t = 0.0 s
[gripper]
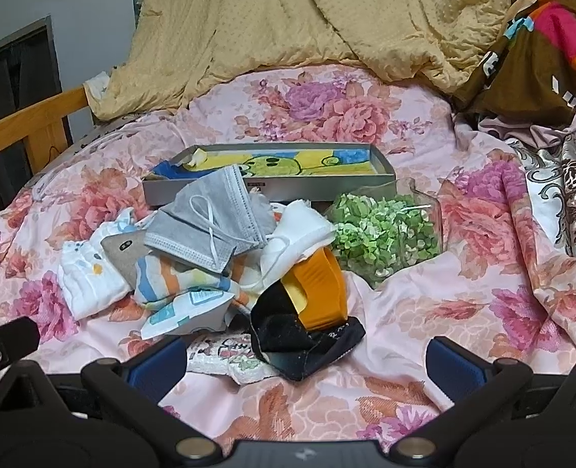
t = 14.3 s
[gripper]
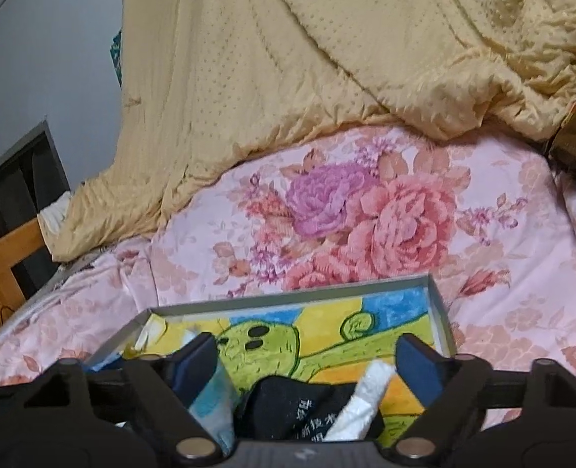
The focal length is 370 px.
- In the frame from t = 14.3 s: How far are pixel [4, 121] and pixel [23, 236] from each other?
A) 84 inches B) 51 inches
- B
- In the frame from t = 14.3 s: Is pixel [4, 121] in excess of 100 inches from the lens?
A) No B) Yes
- A
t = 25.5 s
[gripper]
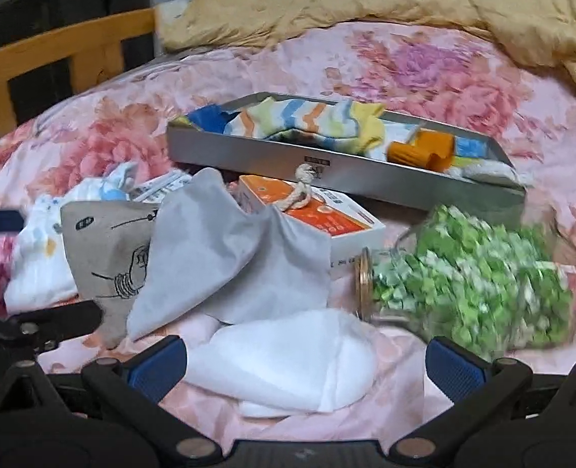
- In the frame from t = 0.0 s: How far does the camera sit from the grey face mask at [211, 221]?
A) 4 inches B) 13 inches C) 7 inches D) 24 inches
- B
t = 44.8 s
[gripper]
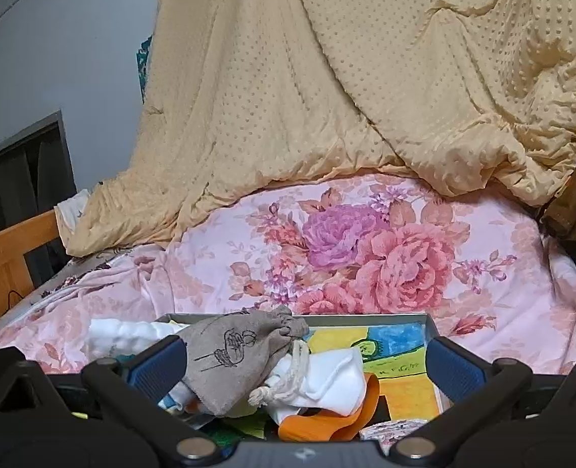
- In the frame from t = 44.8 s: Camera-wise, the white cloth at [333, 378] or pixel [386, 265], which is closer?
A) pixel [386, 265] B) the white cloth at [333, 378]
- B
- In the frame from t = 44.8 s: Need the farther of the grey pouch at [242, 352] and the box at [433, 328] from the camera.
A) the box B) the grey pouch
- A
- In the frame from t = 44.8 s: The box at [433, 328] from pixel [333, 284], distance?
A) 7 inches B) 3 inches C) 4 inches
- A
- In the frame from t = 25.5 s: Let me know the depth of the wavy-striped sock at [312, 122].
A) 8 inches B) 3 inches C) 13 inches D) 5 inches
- C
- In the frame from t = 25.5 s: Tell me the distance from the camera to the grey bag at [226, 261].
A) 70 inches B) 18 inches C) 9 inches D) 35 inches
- C
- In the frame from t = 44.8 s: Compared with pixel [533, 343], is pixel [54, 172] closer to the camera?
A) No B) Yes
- A
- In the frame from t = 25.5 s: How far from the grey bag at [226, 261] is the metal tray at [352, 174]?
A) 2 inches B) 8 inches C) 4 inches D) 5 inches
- D
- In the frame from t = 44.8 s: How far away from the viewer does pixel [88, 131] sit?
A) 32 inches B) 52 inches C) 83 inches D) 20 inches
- B
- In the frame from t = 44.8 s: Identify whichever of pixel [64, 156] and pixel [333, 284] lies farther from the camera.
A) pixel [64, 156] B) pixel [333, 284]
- A
